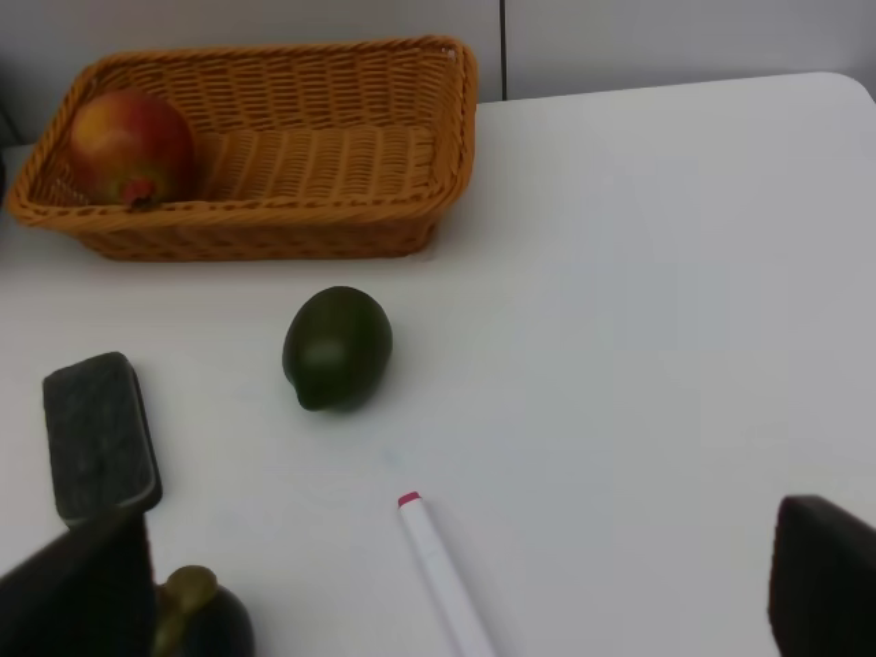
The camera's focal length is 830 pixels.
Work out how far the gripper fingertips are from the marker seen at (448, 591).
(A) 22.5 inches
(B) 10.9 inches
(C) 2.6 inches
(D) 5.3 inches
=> B
